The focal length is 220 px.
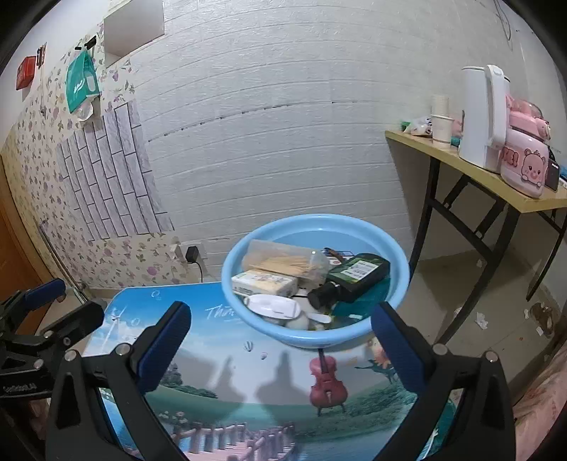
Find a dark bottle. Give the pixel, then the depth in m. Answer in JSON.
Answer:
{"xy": [354, 278], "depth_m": 0.249}

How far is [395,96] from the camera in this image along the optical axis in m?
0.571

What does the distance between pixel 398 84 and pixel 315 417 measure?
36.07 inches

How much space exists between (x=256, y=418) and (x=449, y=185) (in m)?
1.025

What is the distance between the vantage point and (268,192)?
791mm

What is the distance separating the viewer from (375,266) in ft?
0.872

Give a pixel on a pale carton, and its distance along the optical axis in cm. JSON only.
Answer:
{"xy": [264, 283], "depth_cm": 22.8}

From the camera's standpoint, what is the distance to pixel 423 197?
791 mm

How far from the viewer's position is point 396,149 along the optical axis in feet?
2.248

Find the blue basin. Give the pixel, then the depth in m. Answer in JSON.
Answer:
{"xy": [397, 284], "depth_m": 0.233}

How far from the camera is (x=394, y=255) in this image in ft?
0.905

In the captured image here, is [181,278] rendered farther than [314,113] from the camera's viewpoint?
Yes

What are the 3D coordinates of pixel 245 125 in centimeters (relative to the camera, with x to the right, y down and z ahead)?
(-11.9, -38.0, 64.9)

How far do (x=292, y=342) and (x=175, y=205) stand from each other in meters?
0.790

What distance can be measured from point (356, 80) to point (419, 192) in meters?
0.523

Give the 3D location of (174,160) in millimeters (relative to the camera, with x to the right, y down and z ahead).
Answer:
(-396, -294, 702)

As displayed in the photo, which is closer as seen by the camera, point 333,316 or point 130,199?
point 333,316

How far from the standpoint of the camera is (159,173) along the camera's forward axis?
72.7cm

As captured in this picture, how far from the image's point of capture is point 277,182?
0.768 metres

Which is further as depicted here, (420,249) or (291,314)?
(420,249)
